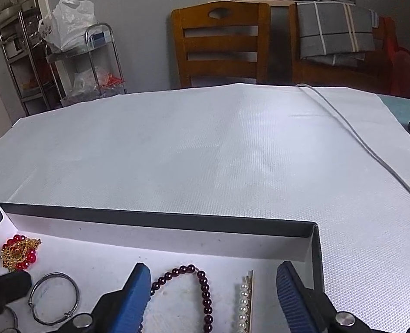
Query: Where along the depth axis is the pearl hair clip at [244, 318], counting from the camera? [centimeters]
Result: 14.3 centimeters
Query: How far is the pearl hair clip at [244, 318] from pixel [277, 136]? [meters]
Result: 0.223 meters
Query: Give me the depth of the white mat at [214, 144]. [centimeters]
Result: 31.3 centimeters
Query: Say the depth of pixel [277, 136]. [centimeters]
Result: 31.3 centimeters
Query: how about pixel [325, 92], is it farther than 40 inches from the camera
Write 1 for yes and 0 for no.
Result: 0
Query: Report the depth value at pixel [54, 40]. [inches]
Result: 35.9 inches
